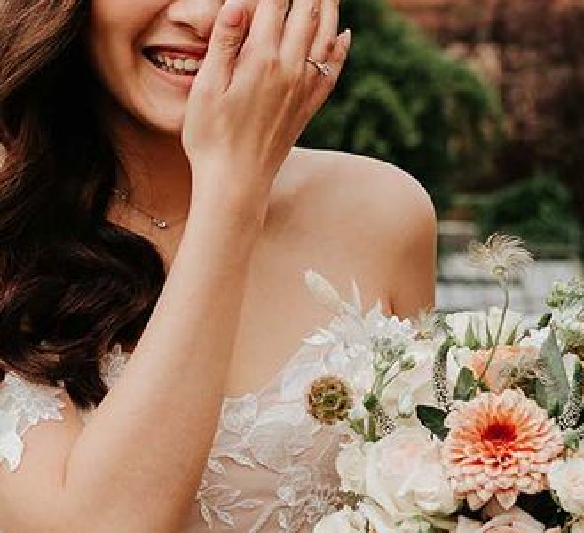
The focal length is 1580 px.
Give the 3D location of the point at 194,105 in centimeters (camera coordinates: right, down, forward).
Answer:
(-9, -14, 139)

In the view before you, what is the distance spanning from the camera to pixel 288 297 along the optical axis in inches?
64.0

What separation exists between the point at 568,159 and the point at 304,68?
669 inches

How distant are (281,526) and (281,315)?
215mm

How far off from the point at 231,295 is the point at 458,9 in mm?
19269

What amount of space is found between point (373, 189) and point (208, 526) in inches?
16.7

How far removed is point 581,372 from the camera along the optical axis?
1.42 m

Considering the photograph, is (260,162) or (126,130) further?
(126,130)

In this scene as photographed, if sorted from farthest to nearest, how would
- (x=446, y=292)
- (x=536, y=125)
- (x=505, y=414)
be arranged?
(x=536, y=125) → (x=446, y=292) → (x=505, y=414)

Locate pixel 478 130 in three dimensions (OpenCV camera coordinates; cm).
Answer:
(207, -151, 1781)

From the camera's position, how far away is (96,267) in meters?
1.56

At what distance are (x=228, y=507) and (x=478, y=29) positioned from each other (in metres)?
18.9

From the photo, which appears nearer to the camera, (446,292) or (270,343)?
(270,343)

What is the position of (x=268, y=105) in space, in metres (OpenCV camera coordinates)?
(-0.02, -0.14, 1.39)

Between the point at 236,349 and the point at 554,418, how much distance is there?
1.12ft

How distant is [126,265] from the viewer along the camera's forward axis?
158 centimetres

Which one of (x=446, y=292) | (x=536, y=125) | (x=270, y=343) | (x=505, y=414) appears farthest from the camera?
(x=536, y=125)

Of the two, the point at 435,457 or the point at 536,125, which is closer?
the point at 435,457

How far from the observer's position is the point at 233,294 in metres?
1.37

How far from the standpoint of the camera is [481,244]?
58.4 inches

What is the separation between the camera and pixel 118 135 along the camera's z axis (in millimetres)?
1690

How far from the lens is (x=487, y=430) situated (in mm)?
1335

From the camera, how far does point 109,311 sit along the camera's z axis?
1.52 metres
